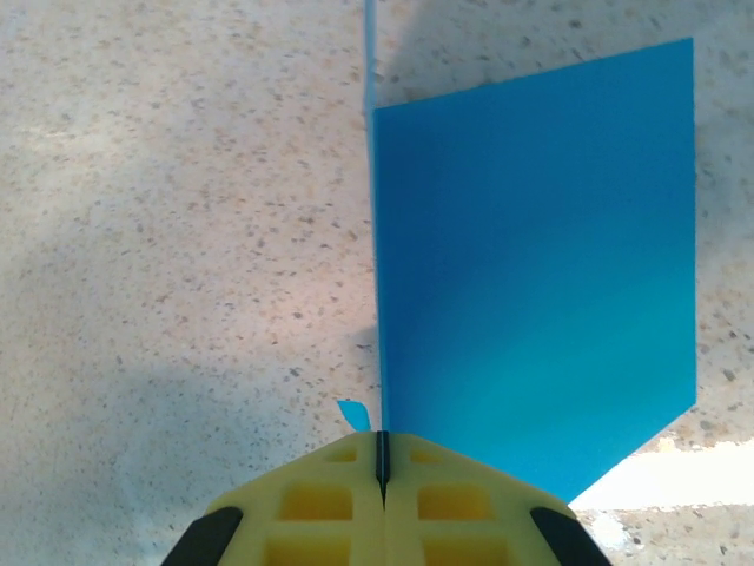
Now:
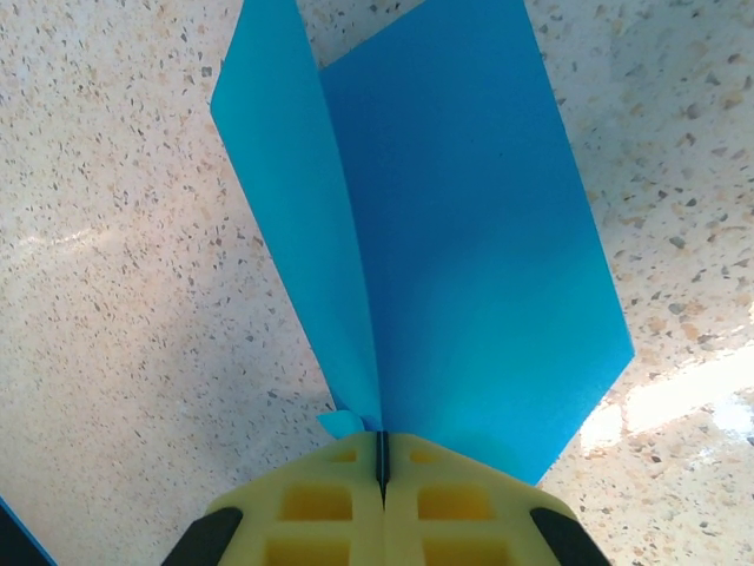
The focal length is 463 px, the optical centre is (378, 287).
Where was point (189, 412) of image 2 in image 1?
[192, 358]
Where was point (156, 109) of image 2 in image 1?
[306, 85]
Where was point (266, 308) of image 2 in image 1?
[330, 295]
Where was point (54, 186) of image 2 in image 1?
[155, 105]
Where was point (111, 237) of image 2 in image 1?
[193, 173]
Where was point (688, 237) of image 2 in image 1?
[739, 375]
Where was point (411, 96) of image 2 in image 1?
[560, 178]
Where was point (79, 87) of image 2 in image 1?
[234, 34]
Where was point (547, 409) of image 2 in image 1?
[560, 470]
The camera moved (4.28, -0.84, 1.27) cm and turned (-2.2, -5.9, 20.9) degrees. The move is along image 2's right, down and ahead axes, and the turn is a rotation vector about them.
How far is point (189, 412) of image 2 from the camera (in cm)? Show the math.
Match in image 1: (192, 358)
Lens distortion: small
Without the rotation = (192, 358) rotated by (2.2, 5.9, -20.9) degrees = (278, 389)
Disparity in x = 278 - 189 = 89 px
Pixels from centre = 278 - 378 = -100 px
Depth = (focal length * move right - pixels from centre * move ahead) / disparity = (463 * 4.28 - (-100) * 1.27) / 89 = (1981.64 - (-127)) / 89 = 2108.64 / 89 = 23.7 cm
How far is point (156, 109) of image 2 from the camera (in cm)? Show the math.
Match in image 1: (306, 85)
Lens distortion: small
Without the rotation = (306, 85) rotated by (2.2, 5.9, -20.9) degrees = (282, 98)
Disparity in x = 282 - 156 = 126 px
Pixels from centre = 282 - 378 = -96 px
Depth = (focal length * move right - pixels from centre * move ahead) / disparity = (463 * 4.28 - (-96) * 1.27) / 126 = (1981.64 - (-121.92)) / 126 = 2103.56 / 126 = 16.7 cm
